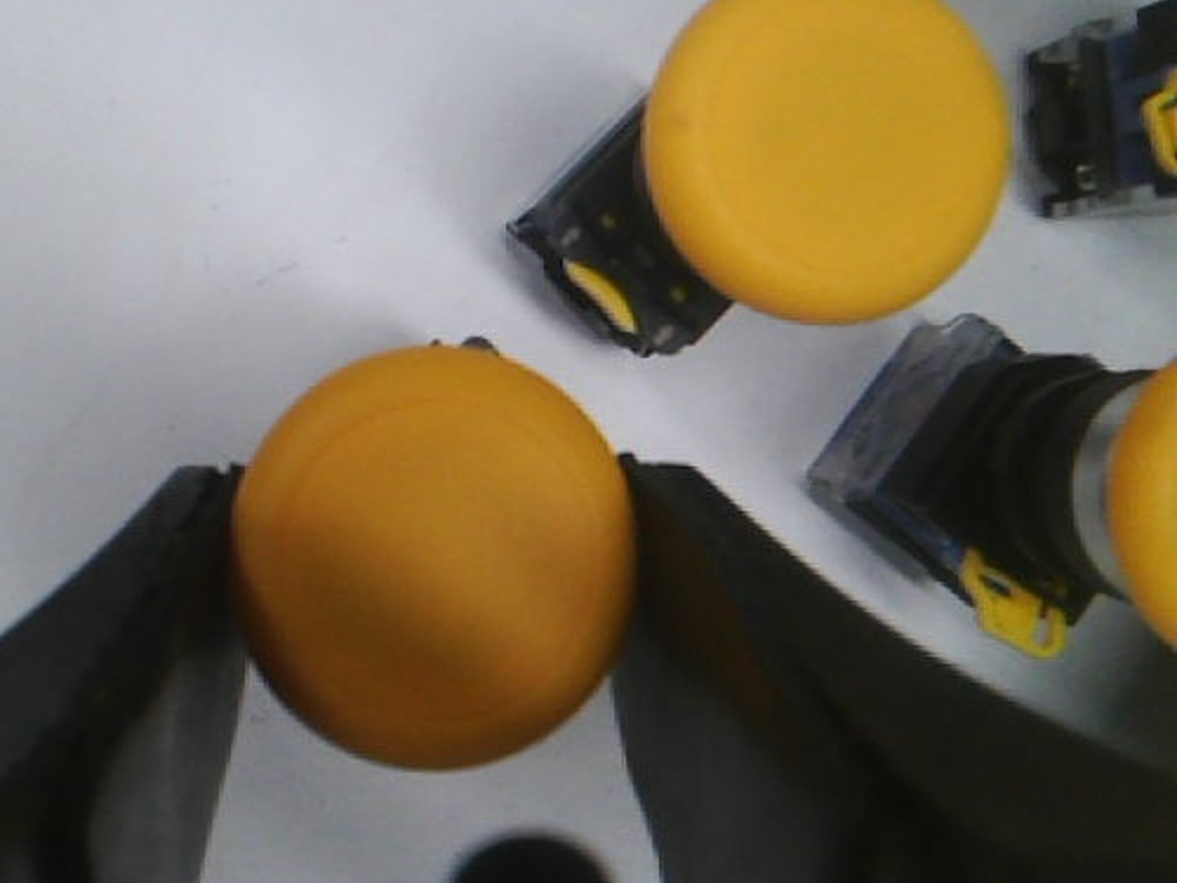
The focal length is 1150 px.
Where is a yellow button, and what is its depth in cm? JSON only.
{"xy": [829, 118], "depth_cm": 11.9}
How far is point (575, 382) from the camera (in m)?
0.192
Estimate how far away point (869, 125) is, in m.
0.119
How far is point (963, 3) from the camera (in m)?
0.203
